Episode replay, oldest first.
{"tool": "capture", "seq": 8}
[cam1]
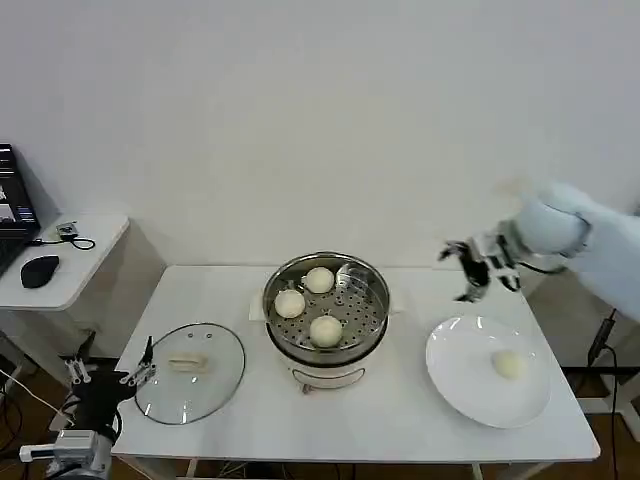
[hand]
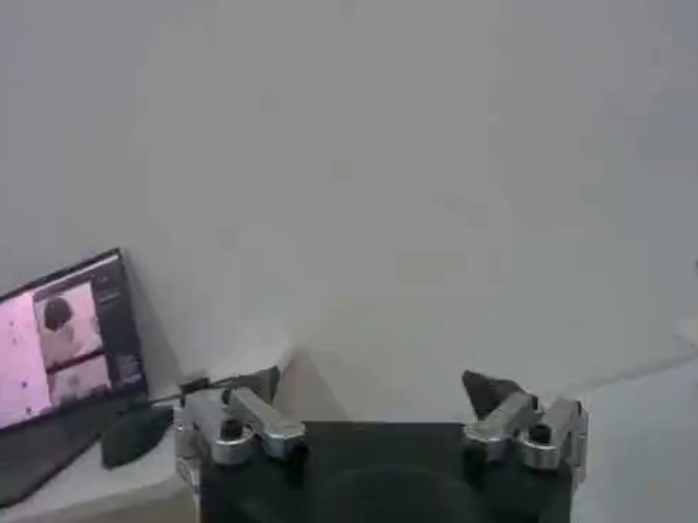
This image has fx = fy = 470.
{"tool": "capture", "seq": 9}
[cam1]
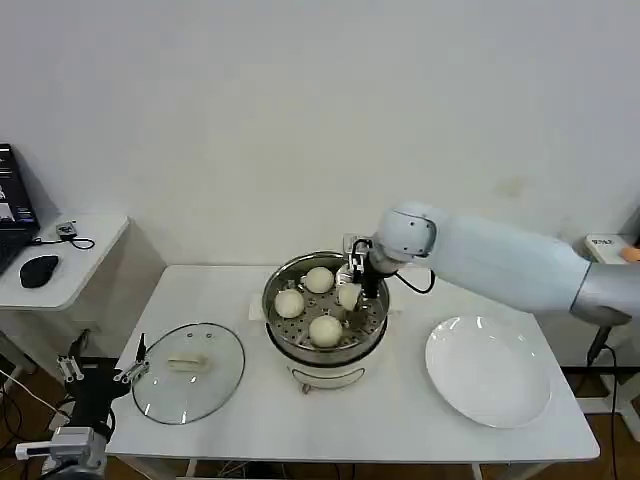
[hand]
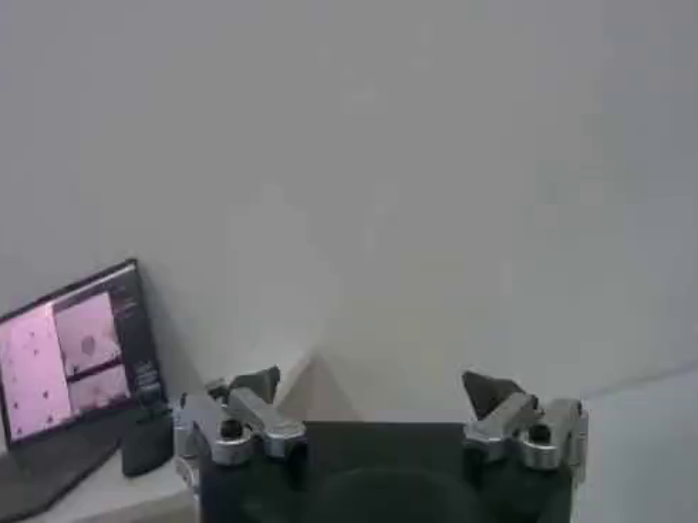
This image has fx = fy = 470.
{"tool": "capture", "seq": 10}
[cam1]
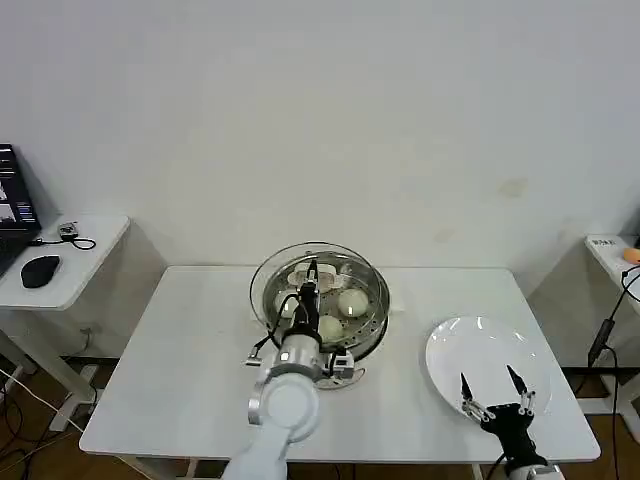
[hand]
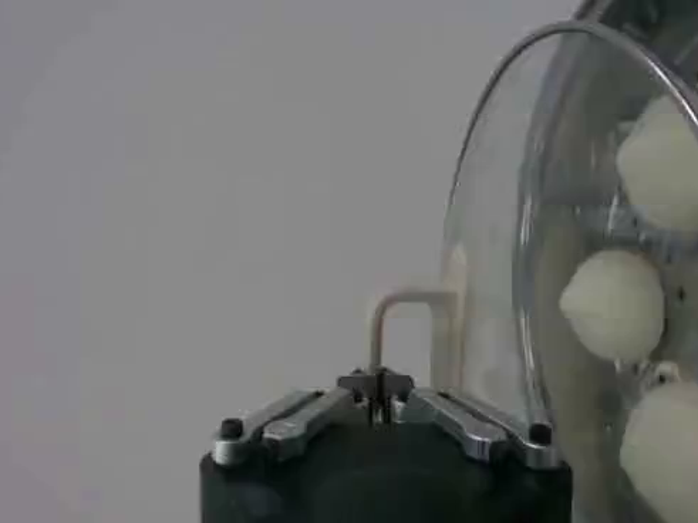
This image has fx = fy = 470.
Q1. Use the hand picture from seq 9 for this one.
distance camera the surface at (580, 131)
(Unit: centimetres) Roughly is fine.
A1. It's about 63 cm away.

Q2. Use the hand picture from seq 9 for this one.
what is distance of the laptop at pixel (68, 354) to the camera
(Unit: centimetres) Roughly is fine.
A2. The camera is 84 cm from the laptop at pixel (68, 354).

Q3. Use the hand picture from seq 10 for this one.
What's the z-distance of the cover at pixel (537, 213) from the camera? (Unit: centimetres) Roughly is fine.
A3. The cover at pixel (537, 213) sits about 36 cm away.

